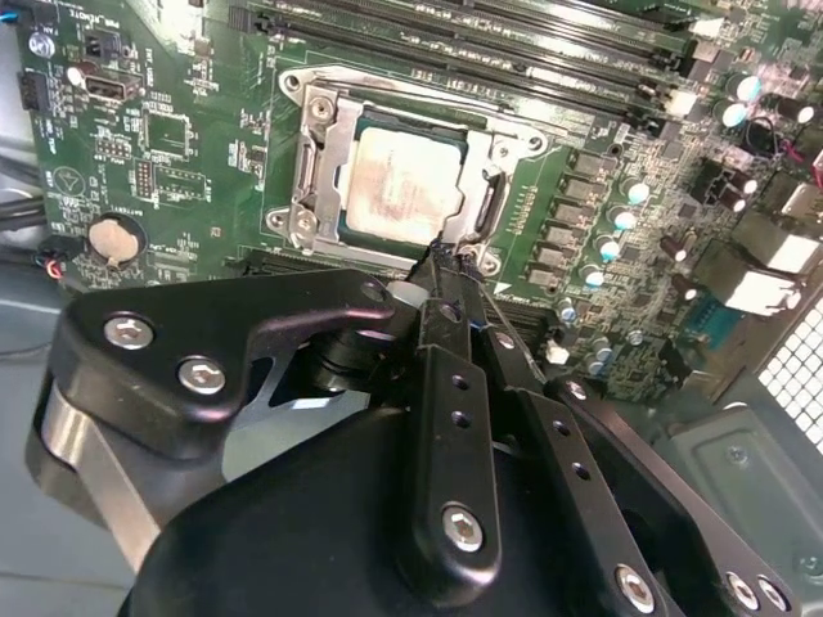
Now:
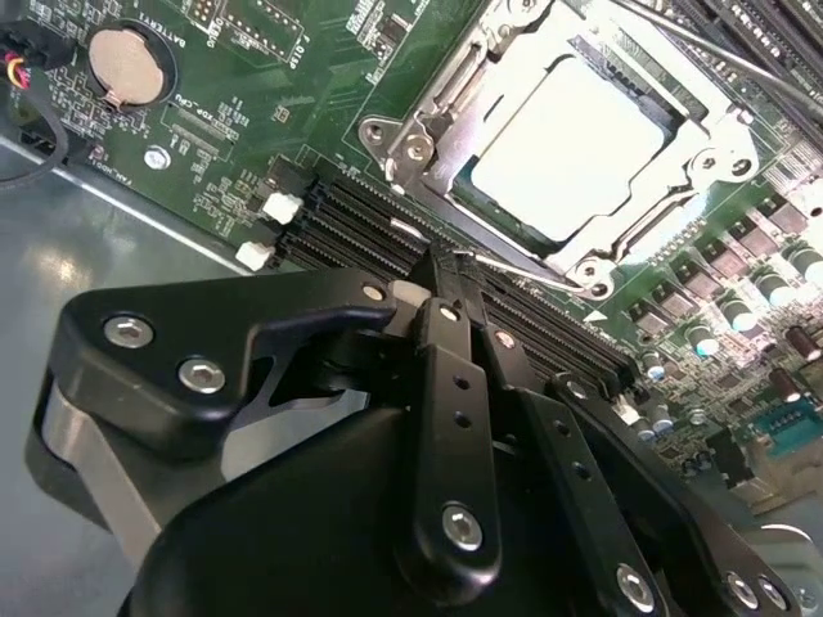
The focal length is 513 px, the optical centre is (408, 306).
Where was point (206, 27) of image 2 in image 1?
[150, 198]
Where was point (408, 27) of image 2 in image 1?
[265, 149]
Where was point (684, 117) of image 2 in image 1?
[466, 130]
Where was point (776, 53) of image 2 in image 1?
[507, 66]
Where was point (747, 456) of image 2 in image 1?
[691, 356]
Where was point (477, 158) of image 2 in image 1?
[345, 211]
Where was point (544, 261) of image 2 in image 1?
hidden
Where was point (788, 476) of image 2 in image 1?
[726, 361]
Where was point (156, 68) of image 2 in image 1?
[129, 234]
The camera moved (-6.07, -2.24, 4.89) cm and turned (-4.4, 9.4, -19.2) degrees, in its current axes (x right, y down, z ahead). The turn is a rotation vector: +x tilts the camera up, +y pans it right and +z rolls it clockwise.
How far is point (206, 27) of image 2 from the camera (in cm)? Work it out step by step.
Same point in image 1: (150, 198)
Lens distortion: small
With the camera's turn undone = (150, 198) rotated by (4.4, -9.4, 19.2) degrees = (92, 39)
Parallax in x = 92 - 206 = -114 px
Pixels from centre = 92 - 408 = -316 px
Depth = (focal length · move right - pixels from centre · move ahead) / parallax = (513 · (-6.07) - (-316) · 4.89) / (-114) = (-3113.91 - (-1545.24)) / (-114) = -1568.67 / (-114) = 13.8 cm
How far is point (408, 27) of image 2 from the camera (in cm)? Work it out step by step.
Same point in image 1: (265, 149)
Lens distortion: small
With the camera's turn undone = (265, 149) rotated by (4.4, -9.4, 19.2) degrees = (238, 39)
Parallax in x = 238 - 408 = -170 px
Pixels from centre = 238 - 408 = -170 px
Depth = (focal length · move right - pixels from centre · move ahead) / parallax = (513 · (-6.07) - (-170) · 4.89) / (-170) = (-3113.91 - (-831.3)) / (-170) = -2282.61 / (-170) = 13.4 cm
